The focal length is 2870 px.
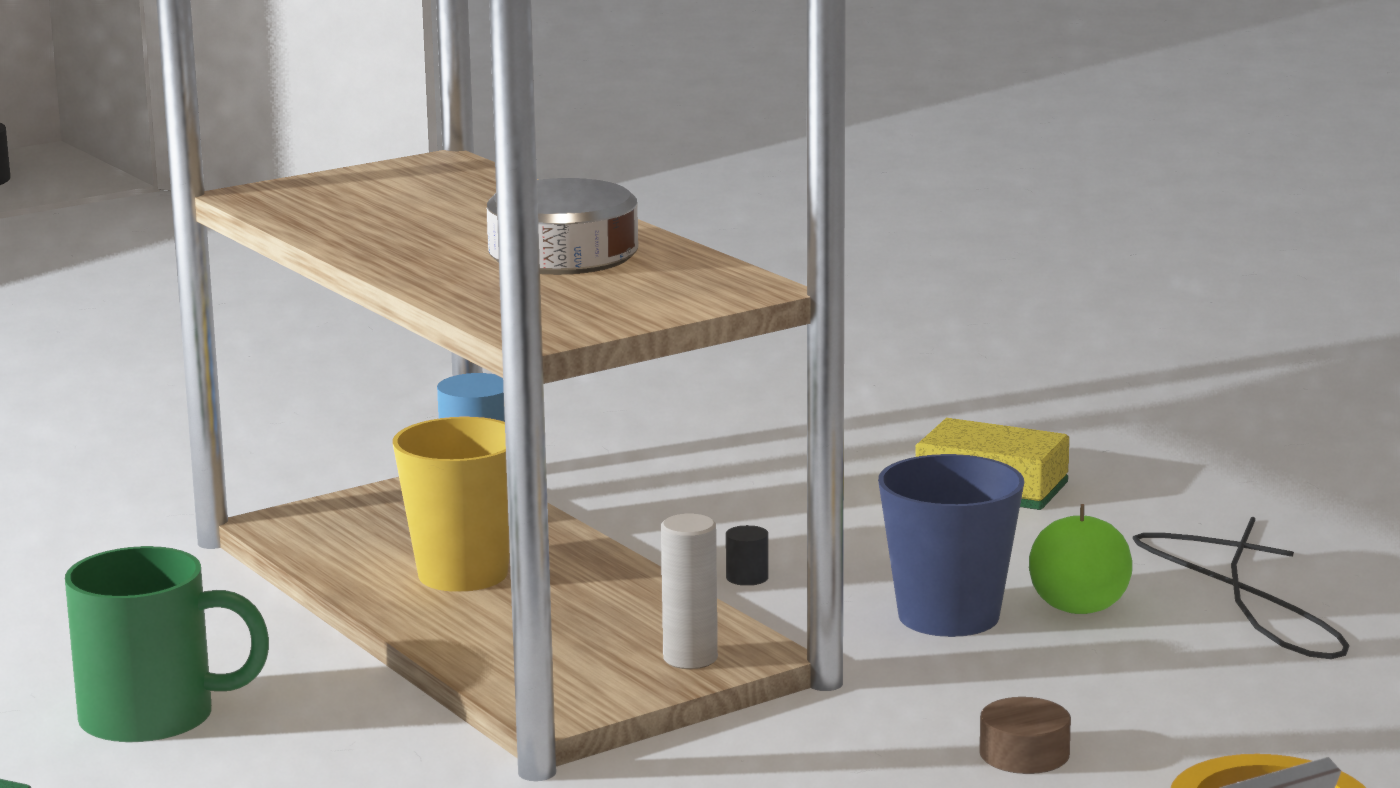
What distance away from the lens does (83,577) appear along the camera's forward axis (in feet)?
5.235

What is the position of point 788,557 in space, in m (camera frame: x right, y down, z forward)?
(0.056, 0.103, 1.810)

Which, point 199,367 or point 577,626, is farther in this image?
point 199,367

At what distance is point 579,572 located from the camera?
1752 mm

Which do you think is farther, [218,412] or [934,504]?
[218,412]

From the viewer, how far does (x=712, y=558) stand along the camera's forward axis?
63.04 inches

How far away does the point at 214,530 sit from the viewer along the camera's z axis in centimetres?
183.2

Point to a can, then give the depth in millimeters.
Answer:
(579, 225), 1584 millimeters

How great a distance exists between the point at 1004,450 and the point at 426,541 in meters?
0.405

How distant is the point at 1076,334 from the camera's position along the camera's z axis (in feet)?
7.312

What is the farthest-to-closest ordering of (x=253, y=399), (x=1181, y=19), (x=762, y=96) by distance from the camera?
1. (x=1181, y=19)
2. (x=762, y=96)
3. (x=253, y=399)

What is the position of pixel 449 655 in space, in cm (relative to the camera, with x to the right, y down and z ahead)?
(-14.3, 14.9, 163.9)

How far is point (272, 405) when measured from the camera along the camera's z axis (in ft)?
6.876

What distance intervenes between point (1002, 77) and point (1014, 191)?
0.463 m

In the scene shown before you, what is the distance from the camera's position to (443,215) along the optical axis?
1.715 meters

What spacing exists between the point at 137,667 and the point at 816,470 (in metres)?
0.385

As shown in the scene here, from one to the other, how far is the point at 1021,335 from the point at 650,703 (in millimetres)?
740

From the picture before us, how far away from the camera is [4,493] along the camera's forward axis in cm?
193.4
